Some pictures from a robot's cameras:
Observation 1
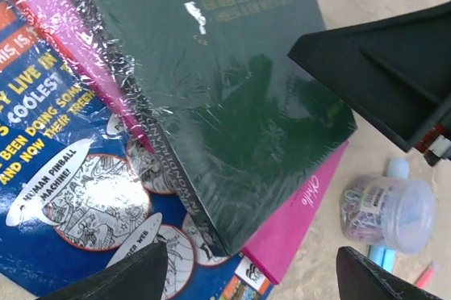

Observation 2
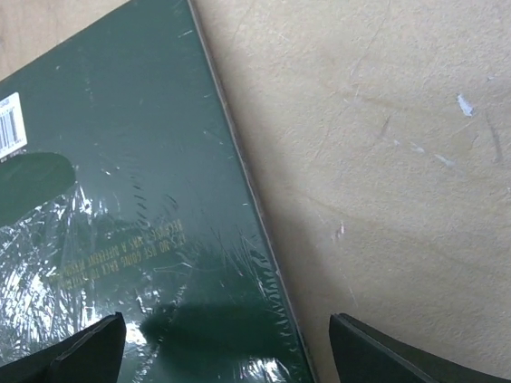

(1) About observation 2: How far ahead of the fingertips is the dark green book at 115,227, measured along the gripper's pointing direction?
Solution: 0.041 meters
